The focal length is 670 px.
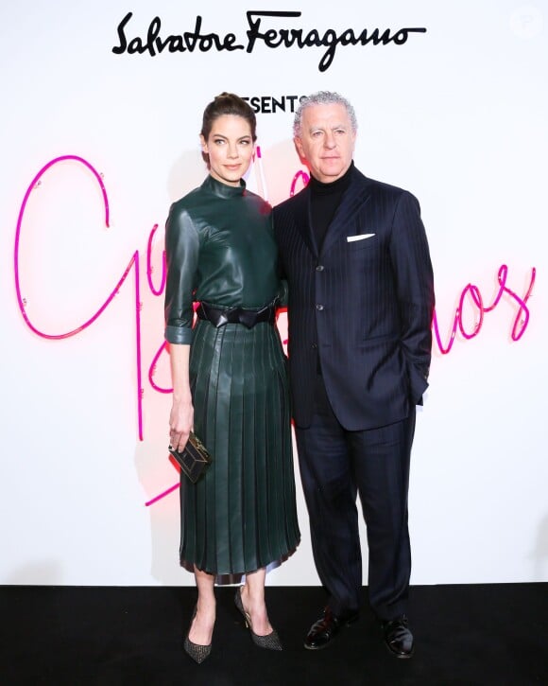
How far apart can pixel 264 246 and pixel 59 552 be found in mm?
1699

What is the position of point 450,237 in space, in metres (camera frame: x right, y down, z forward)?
(0.72, -0.43, 2.77)

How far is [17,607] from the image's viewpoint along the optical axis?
285 centimetres

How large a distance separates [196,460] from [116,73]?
1585mm

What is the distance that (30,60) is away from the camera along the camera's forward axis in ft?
8.96

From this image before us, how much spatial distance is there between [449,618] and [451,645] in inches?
7.6

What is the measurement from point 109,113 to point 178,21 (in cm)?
45

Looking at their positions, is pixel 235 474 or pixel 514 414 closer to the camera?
pixel 235 474

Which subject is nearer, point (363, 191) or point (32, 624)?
point (363, 191)

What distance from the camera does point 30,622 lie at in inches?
108

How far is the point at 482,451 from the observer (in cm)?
289

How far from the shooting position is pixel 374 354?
232 centimetres

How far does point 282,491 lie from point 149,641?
2.61 feet

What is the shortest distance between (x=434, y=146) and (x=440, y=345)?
81 centimetres

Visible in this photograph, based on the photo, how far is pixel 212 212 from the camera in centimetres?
225

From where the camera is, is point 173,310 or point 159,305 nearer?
point 173,310

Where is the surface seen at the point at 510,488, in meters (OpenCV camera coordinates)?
(1.02, 0.63, 2.91)

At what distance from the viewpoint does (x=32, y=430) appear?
9.64 ft

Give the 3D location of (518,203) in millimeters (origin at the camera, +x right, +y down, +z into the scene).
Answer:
(996, -566, 2748)

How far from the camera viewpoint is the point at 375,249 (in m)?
2.26

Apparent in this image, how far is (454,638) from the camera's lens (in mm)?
2553
